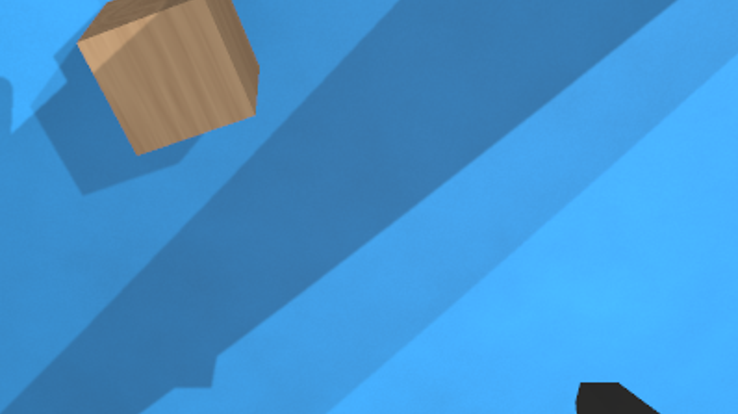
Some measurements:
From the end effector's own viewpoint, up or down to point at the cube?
Up

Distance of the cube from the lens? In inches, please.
6 inches

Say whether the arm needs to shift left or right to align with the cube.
Left

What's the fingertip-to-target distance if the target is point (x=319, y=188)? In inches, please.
4 inches

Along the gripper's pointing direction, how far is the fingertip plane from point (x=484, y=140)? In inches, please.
4 inches

